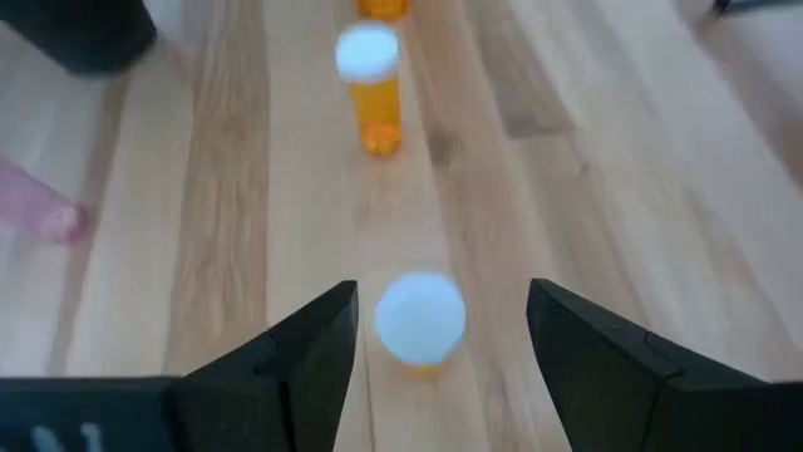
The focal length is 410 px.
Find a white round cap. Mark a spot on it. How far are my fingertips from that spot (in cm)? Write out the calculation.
Where the fingertips would meet: pixel (447, 298), depth ≈ 10.9 cm
White round cap: pixel (419, 315), depth ≈ 11.9 cm
Forward = object depth - fingertip depth = 11.9 - 10.9 = 1.0 cm
Right of the fingertips ≈ -0.7 cm
Down from the fingertips ≈ 0.7 cm
Straight-line distance = √(forward² + right² + down²) = √(1.0² + (-0.7)² + 0.7²) = 1.4 cm
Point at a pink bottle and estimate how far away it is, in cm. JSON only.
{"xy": [34, 207], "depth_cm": 19.1}
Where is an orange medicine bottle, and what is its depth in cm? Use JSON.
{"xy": [366, 57], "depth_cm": 16.9}
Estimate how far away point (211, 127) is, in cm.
23.8
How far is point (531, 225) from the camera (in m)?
0.20
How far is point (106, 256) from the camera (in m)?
0.20
